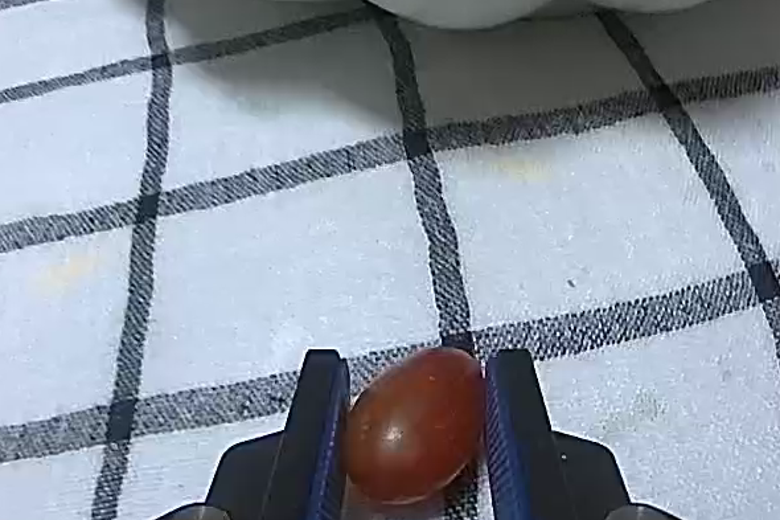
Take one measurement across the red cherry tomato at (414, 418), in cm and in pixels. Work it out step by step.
Physical size ~ 2.4 cm
Edges: (414, 353), (414, 506)
Size in pixels = 506 - 353 = 153 px
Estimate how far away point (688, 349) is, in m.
0.138
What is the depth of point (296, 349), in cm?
14.7
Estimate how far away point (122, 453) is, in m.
0.133
